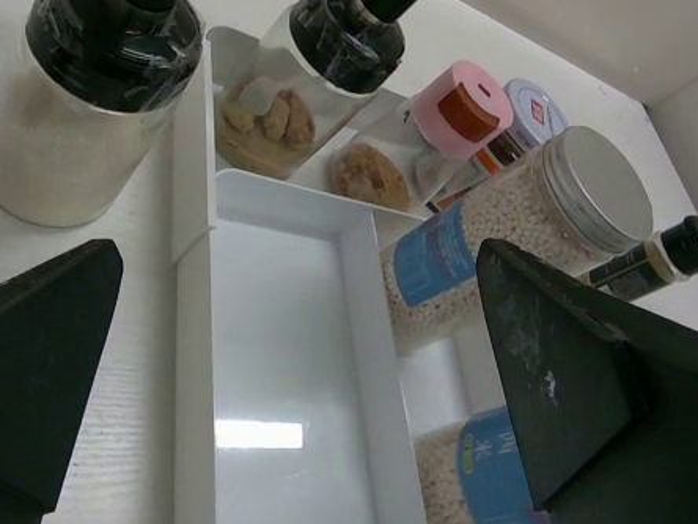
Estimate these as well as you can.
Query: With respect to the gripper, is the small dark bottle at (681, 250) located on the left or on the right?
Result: right
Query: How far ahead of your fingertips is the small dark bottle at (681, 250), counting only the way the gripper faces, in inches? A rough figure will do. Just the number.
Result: 6
